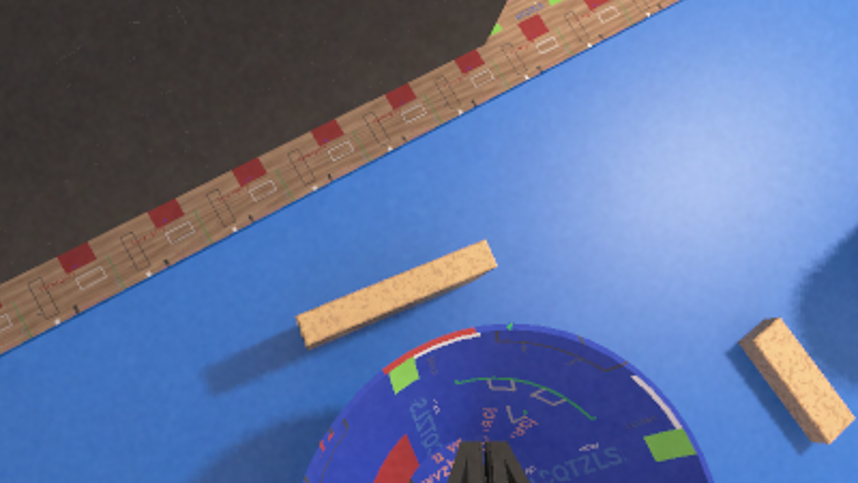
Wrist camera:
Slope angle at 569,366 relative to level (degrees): 60
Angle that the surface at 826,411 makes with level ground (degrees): 0
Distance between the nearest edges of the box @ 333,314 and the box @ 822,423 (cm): 15.5
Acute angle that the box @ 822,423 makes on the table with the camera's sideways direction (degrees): 54
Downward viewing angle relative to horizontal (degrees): 76
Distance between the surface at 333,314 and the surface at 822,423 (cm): 27.1
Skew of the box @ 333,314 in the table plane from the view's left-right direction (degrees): 23
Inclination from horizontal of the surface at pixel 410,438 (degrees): 52
